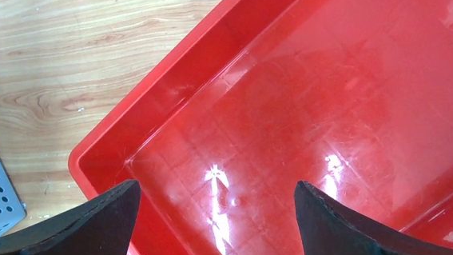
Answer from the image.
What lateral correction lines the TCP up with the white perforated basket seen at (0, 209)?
Left by 11.5 in
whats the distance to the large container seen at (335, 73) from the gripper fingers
Approximately 9.3 in
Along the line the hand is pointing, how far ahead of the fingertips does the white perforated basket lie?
Approximately 4.5 in
